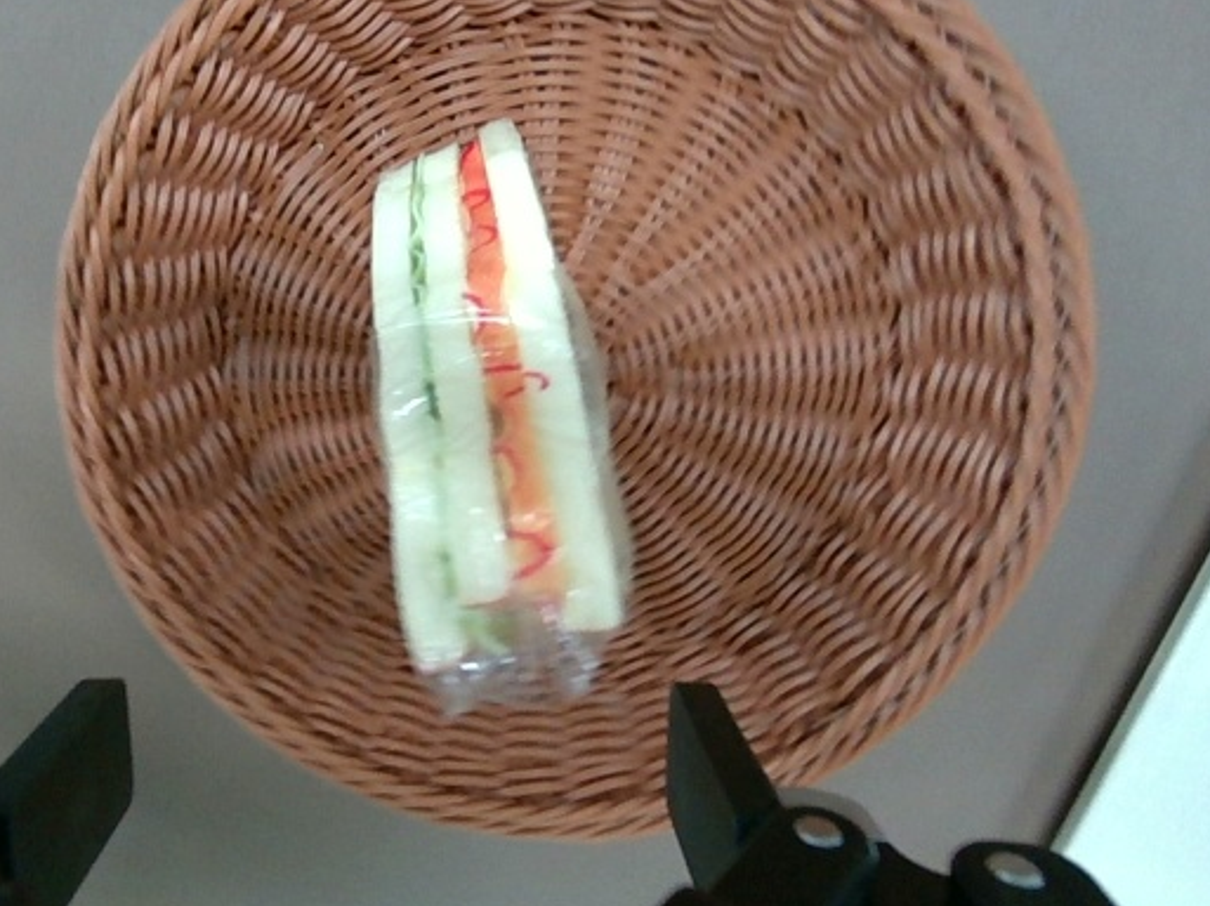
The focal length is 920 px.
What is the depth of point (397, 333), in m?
0.240
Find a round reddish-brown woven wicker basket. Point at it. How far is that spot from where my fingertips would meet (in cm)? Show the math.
Where the fingertips would meet: pixel (405, 697), depth ≈ 16.3 cm
Round reddish-brown woven wicker basket: pixel (819, 180), depth ≈ 27.9 cm
Ahead = object depth - fingertip depth = 27.9 - 16.3 = 11.6 cm
Right of the fingertips ≈ 11.8 cm
Down from the fingertips ≈ -12.1 cm
Distance = √(ahead² + right² + down²) = √(11.6² + 11.8² + (-12.1)²) = 20.5 cm
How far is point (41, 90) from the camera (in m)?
0.307
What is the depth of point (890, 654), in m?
0.278
